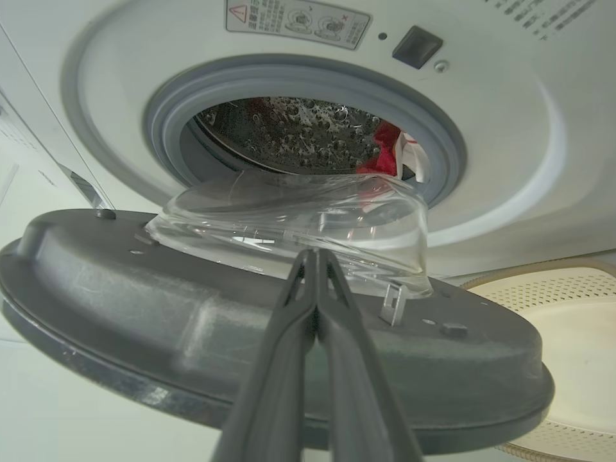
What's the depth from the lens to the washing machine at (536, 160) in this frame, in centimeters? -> ~25.2 cm
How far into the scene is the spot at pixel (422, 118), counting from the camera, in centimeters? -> ~24.1 cm
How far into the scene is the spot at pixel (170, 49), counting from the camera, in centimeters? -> ~22.3 cm
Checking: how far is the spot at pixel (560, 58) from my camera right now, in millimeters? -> ~164 mm
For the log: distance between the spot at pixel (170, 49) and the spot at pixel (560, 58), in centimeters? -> ~23.2 cm
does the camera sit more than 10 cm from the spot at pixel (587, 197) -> yes
